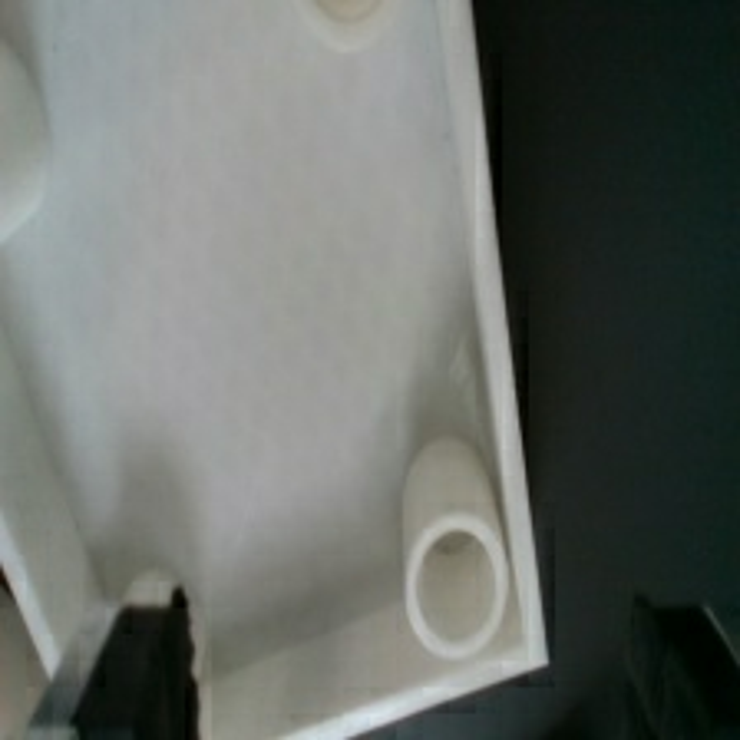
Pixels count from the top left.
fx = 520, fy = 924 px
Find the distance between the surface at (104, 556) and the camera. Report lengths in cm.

19.7 cm

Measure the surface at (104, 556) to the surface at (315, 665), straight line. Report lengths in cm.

8.3 cm

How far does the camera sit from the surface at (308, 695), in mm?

190 mm

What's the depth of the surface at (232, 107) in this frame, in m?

0.158 m

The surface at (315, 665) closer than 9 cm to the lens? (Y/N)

N

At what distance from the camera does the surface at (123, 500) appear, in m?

0.191 m

